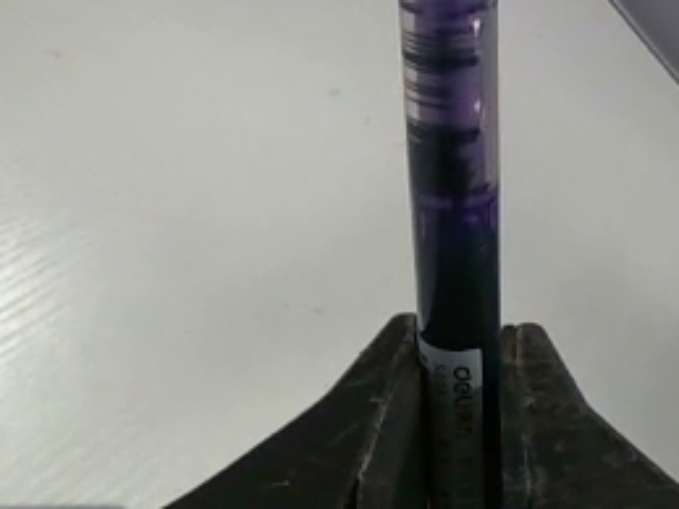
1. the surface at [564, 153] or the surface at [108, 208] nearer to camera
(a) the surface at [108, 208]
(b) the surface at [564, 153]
(a) the surface at [108, 208]
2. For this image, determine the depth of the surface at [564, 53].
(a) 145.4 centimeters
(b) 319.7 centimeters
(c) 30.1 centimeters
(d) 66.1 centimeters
(d) 66.1 centimeters
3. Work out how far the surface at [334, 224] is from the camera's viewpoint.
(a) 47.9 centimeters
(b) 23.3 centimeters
(a) 47.9 centimeters
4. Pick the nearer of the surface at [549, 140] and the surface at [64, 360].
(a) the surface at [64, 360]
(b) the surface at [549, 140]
(a) the surface at [64, 360]
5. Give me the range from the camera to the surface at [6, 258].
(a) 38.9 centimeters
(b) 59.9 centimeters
(a) 38.9 centimeters
